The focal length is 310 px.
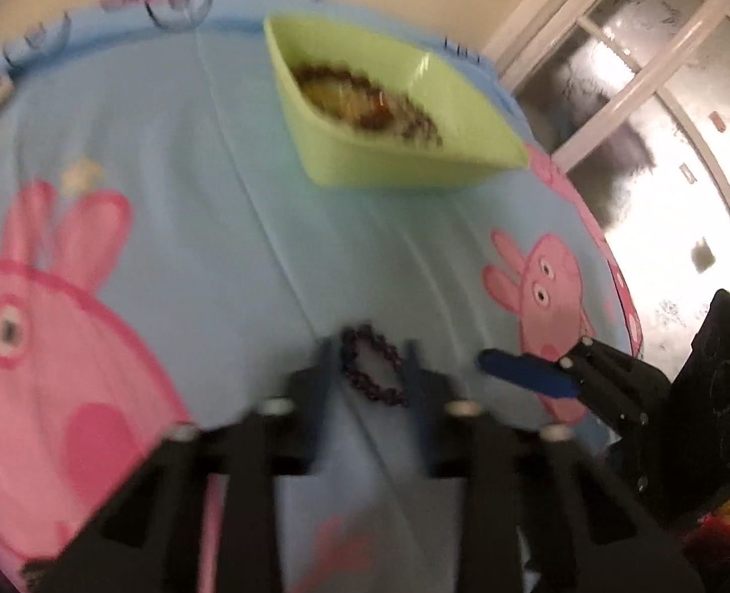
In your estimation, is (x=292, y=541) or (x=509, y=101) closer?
(x=292, y=541)

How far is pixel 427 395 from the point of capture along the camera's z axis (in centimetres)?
8.7

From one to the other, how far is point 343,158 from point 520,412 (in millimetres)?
169

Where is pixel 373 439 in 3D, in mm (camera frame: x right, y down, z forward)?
(4, 60, 121)

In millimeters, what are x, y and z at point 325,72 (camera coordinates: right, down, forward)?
(-33, -180, 202)

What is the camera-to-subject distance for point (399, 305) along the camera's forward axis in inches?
6.01

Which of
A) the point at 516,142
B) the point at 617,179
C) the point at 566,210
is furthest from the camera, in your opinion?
the point at 617,179

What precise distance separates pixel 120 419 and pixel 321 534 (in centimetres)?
8.8

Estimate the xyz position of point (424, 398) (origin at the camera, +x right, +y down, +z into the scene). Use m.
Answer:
(0.017, 0.030, 0.086)

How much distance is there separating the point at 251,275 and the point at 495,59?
62.4cm

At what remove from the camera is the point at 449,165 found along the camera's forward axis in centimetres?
15.4

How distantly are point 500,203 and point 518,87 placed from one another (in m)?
0.464

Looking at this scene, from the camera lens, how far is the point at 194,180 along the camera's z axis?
0.132 m

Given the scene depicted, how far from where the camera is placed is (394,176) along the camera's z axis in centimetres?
15.8

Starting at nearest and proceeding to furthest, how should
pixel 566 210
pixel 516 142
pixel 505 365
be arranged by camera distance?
pixel 505 365 < pixel 516 142 < pixel 566 210

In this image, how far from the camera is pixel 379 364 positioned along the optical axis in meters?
0.136

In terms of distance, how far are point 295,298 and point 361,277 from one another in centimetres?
3.5

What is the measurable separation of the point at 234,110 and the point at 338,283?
135mm

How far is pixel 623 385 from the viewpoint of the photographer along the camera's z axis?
4.77 inches

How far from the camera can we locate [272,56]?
121 mm

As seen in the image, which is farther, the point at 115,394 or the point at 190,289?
the point at 190,289

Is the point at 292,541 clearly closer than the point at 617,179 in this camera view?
Yes

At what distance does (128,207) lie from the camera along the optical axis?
0.112 metres
